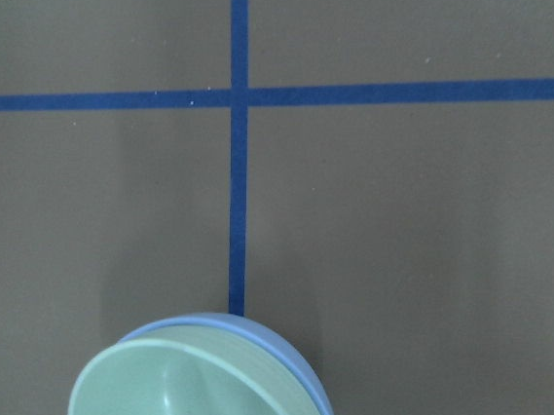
viewer distance to the spot at pixel [359, 59] ... 9in.
the spot at pixel [219, 196] vs the spot at pixel [531, 14] depth delta ... 2in.
the spot at pixel [472, 38] depth estimate ... 9in.
the spot at pixel [79, 4] range from camera ... 11in.
depth at the spot at pixel [541, 404] ... 9in.
the spot at pixel [472, 38] distance from the spot at pixel [79, 4] ... 9in.
estimated depth of the spot at pixel [533, 49] ... 8in.
straight-line distance the spot at pixel [359, 59] to the spot at pixel [533, 49] ... 3in.
